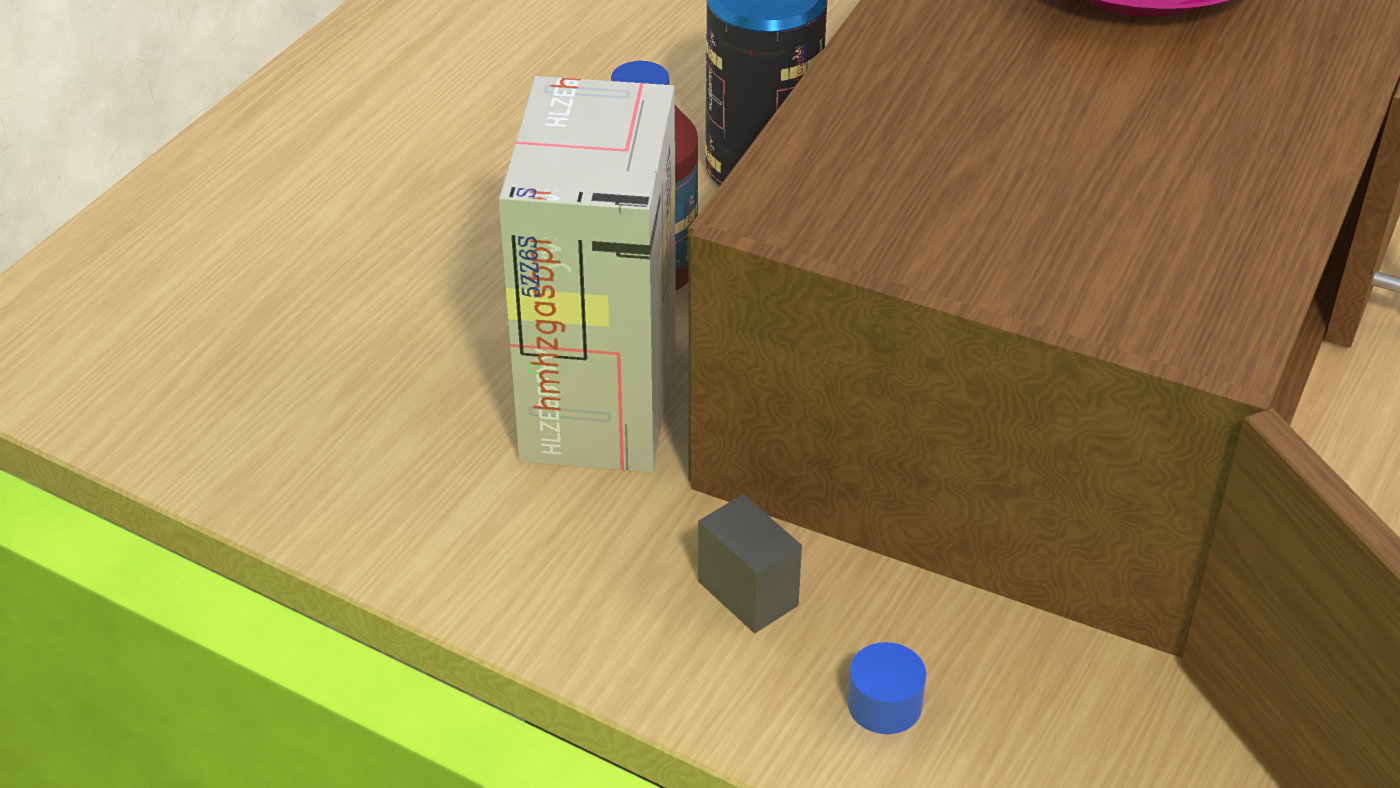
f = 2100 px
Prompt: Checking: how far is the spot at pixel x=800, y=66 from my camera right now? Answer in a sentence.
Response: Seen from the camera, the spot at pixel x=800, y=66 lies at a depth of 1.148 m.

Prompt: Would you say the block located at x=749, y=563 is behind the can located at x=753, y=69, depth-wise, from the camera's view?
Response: no

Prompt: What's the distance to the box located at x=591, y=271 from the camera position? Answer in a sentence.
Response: The box located at x=591, y=271 appears at a camera distance of 0.963 m.

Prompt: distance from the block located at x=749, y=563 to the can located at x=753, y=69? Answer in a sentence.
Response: As the crow flies, the block located at x=749, y=563 to the can located at x=753, y=69 is 0.319 m.

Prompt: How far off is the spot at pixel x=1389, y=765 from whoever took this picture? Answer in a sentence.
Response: Relative to the camera, the spot at pixel x=1389, y=765 sits at a depth of 0.831 m.

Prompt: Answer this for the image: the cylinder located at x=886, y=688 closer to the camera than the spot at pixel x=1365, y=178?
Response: yes

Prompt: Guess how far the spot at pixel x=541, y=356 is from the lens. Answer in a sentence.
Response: As far as I can tell, the spot at pixel x=541, y=356 is 1.003 m from the camera.

